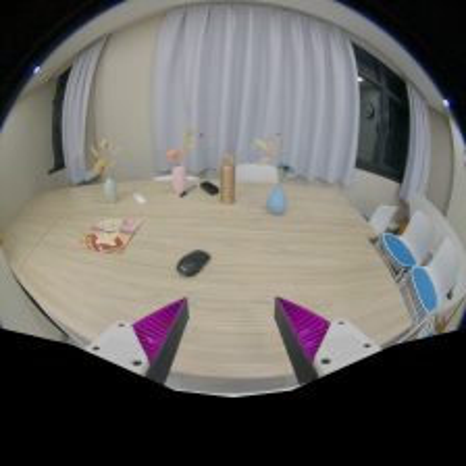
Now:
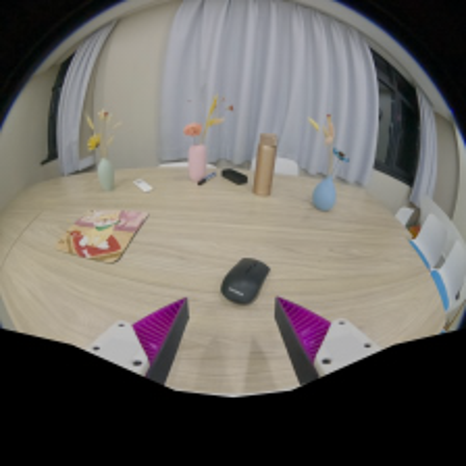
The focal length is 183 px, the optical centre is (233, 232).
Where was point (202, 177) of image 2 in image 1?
[184, 190]
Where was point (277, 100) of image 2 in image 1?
[256, 112]
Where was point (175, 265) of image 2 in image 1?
[155, 254]
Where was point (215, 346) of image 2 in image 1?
[168, 297]
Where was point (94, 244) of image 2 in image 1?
[106, 242]
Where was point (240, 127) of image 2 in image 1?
[221, 141]
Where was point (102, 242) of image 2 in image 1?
[111, 241]
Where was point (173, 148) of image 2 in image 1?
[167, 160]
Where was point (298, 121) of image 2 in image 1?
[275, 130]
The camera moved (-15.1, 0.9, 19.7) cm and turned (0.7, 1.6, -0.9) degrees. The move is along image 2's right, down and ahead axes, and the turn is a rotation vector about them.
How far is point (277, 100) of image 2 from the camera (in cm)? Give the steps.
In image 1: (256, 112)
Lens distortion: too large to triangulate
Depth ~ 98.0 cm
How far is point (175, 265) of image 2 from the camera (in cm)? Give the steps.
In image 1: (155, 254)
Lens distortion: too large to triangulate
Depth ~ 33.2 cm
